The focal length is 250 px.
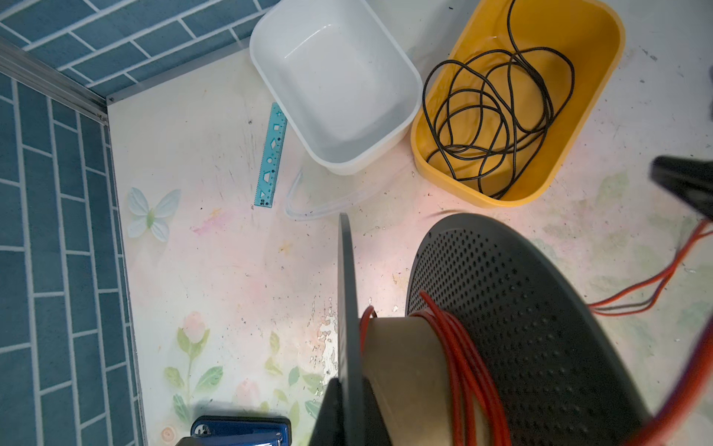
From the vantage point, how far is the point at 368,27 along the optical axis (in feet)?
1.12

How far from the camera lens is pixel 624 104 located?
0.33 meters

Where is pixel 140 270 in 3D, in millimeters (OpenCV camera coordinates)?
(-351, 42, 426)

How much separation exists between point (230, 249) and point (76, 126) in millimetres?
391

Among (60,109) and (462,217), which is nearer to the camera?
(462,217)

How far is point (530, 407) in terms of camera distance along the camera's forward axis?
8.1 cm

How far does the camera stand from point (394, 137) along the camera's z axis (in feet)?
1.01

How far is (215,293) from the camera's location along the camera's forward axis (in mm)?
399

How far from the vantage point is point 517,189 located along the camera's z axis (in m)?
0.31

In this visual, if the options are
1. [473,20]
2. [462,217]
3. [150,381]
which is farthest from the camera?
[150,381]

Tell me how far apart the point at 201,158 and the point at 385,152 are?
1.015ft

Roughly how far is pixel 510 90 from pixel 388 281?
0.27m

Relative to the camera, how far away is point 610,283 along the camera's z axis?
31.1cm

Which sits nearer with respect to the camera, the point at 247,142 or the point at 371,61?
the point at 371,61

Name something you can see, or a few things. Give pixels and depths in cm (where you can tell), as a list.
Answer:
- teal ruler [271,154]: 40.2 cm
- yellow tub [443,169]
- white tub [335,77]: 39.2 cm

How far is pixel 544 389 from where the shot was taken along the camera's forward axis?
0.08 m

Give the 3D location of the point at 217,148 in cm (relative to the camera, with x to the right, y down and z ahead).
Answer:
(-21.8, -15.0, 42.0)

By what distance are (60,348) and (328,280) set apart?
40.7 centimetres
